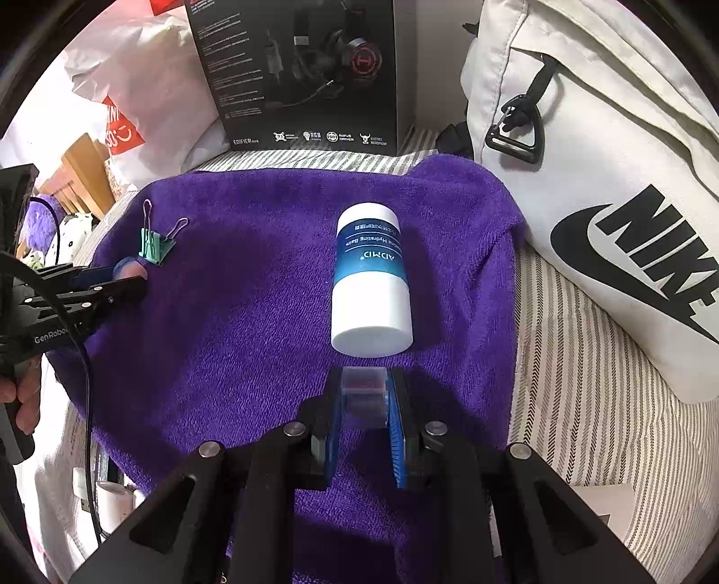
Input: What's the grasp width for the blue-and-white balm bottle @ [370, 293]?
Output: 3.3 cm
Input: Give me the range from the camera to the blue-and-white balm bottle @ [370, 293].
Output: 11.3 cm
